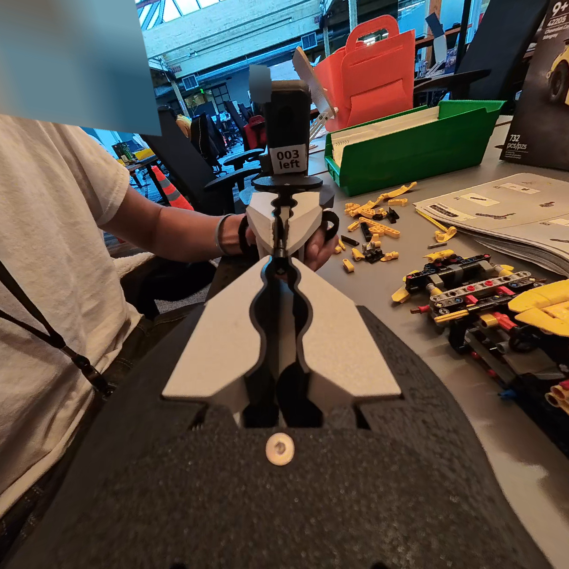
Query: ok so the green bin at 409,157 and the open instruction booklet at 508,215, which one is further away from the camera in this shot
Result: The green bin.
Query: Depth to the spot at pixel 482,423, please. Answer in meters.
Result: Approximately 0.158m.
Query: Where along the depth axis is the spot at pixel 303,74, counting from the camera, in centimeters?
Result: Approximately 86.8cm.
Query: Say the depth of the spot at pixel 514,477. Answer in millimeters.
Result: Approximately 135mm.
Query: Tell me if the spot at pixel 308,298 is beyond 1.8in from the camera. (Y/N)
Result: Y.
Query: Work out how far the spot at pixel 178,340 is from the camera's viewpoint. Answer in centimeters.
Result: Approximately 8.0cm.
